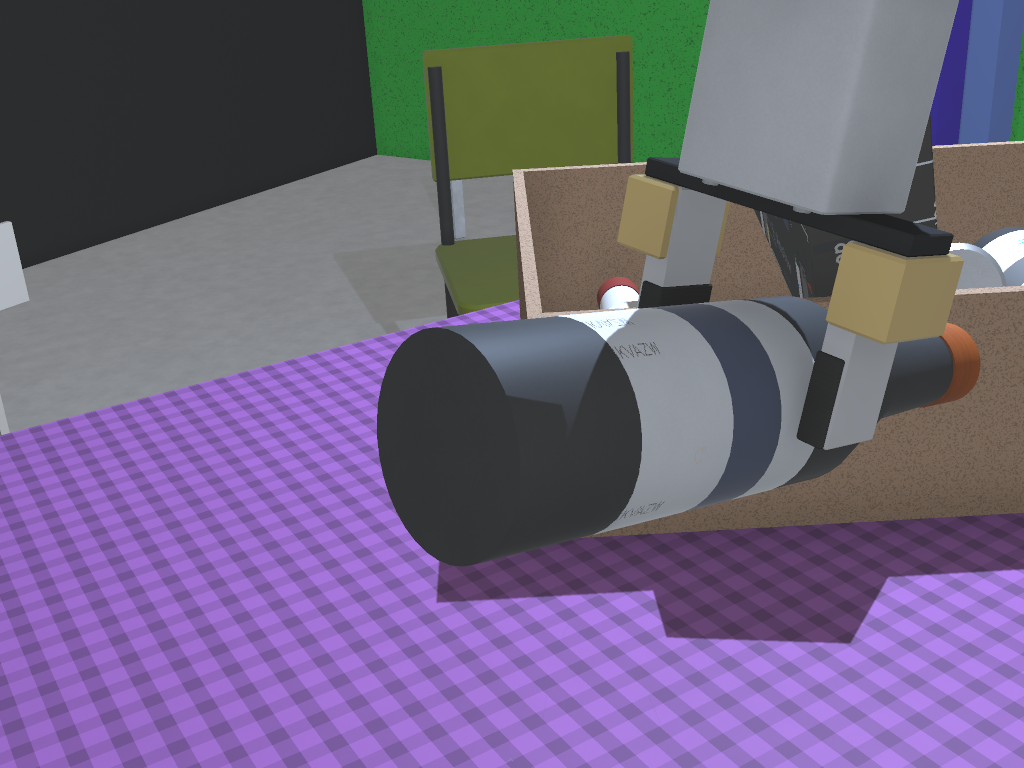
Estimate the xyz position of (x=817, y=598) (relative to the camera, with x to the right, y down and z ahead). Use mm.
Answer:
(140, 98, 536)

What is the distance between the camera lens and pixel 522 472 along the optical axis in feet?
0.886

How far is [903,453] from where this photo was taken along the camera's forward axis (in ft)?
1.903

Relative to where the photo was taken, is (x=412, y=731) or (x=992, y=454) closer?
(x=412, y=731)

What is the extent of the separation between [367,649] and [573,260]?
1.308ft

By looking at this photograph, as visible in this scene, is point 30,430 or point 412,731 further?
point 30,430

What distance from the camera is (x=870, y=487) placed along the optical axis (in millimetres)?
587

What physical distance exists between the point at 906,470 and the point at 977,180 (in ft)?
1.090

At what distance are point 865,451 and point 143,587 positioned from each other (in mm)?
361

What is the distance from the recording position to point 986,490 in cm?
59.0

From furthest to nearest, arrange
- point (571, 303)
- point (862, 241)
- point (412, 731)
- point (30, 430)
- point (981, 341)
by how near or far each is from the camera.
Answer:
point (571, 303), point (30, 430), point (981, 341), point (412, 731), point (862, 241)

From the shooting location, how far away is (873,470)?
1.914ft

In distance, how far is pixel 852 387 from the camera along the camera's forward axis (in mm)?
326

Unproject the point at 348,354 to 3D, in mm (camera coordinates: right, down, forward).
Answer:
(-117, -21, 842)

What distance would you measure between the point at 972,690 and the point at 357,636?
0.857 ft

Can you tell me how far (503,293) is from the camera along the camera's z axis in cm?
213.2

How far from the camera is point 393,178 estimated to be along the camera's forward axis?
194.79 inches

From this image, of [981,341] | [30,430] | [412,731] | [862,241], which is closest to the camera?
[862,241]

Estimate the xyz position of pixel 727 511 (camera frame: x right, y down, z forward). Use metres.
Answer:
(0.109, 0.064, 0.591)

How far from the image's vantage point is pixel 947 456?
581 mm

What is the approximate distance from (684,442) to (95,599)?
37.0 centimetres

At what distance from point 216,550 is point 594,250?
365 mm
